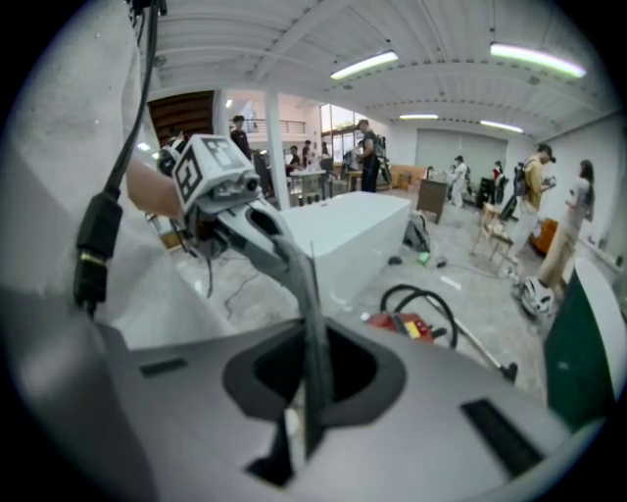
- Tell me if the point at column 230, row 254 is beyond 0.8 m from the camera.
- yes
- Tell me if the point at column 335, row 140 is farther away than the point at column 362, row 306.
- yes
- How far away does the point at column 351, row 134 sit from the point where this was shot?
- 6.49 m
- If you measured from the camera, how much farther would the point at column 306, row 132 be than the point at column 331, row 201?
- 6.48 m
- Report the point-to-point distance between the point at column 335, row 140 and the point at column 331, row 201.
- 7.87 m
- I want to know how far the point at column 313, row 211 is from the camera.
- 1.21 m
